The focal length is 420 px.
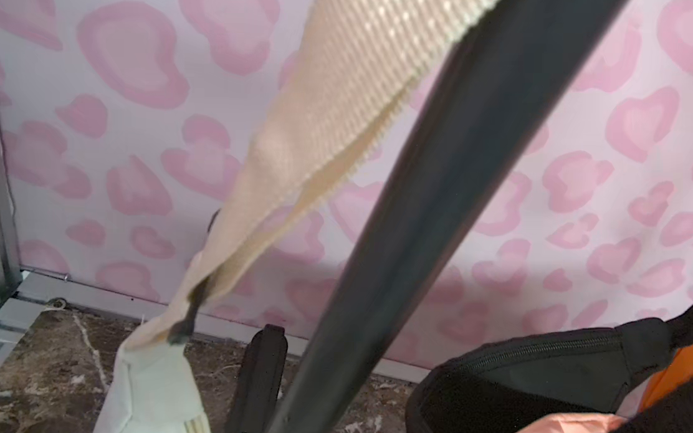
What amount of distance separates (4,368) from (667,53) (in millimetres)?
578

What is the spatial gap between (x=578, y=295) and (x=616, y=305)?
55 millimetres

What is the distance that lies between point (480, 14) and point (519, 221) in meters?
0.361

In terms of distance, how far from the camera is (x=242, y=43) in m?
0.316

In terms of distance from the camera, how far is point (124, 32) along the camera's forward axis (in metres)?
0.323

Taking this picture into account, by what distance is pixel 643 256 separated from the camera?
39.6 cm

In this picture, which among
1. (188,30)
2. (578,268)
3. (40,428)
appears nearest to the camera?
(188,30)

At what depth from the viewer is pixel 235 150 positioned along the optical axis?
0.372m

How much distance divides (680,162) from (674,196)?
3.7 cm

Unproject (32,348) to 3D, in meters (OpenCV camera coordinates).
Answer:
(-0.261, 0.107, 0.419)

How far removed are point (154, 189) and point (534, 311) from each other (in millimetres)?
408

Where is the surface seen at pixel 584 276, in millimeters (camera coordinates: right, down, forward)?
(264, 63, 420)

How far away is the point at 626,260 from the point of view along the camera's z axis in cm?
40.2

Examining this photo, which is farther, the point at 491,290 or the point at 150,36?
the point at 491,290

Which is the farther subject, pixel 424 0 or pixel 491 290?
pixel 491 290

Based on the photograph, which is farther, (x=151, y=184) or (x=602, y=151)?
(x=151, y=184)

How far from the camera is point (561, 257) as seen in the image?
40.7 cm

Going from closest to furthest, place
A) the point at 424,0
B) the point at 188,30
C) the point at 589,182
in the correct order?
the point at 424,0, the point at 188,30, the point at 589,182

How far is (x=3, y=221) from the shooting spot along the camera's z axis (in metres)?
0.434

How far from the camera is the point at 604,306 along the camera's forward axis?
1.466 ft

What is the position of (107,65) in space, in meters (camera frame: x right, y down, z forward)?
(-0.163, -0.100, 0.340)

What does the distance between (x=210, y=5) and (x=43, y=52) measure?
123 mm

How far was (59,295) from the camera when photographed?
1.523ft
